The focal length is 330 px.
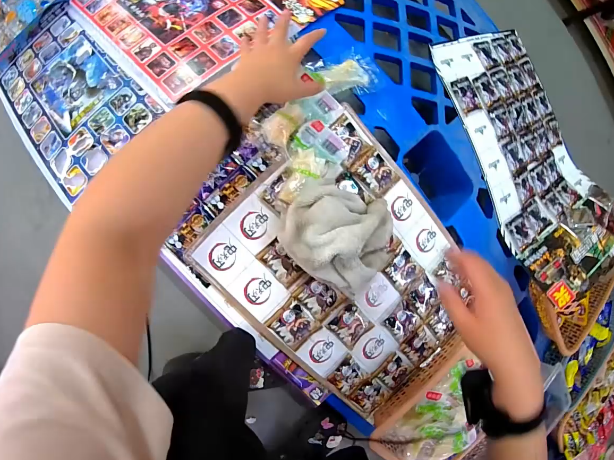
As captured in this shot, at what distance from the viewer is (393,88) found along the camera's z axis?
495 mm

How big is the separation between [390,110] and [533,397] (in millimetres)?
449

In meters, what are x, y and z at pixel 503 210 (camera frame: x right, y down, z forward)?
(0.380, -0.045, 0.549)

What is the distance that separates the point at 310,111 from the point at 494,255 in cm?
41.8

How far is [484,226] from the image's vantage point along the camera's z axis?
0.546 m

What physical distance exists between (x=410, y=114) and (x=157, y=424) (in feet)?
1.748

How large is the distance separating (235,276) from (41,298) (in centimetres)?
30.4

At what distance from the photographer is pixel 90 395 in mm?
118

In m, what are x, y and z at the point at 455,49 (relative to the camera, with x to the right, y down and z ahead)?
(0.292, -0.352, 0.513)

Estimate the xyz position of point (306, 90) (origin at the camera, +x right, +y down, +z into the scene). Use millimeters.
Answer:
(2, -173, 378)

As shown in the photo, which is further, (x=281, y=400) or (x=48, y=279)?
(x=281, y=400)

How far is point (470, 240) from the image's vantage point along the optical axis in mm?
543

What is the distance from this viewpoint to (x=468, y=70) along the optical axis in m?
0.515

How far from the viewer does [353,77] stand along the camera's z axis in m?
0.466

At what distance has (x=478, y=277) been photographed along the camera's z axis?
0.894 ft

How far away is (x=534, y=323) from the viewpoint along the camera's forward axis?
60.5 centimetres

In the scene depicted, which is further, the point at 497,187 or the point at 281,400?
the point at 281,400

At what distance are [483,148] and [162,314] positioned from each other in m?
0.673

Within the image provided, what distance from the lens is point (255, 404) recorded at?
63.4 centimetres

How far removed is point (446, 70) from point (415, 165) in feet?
0.679
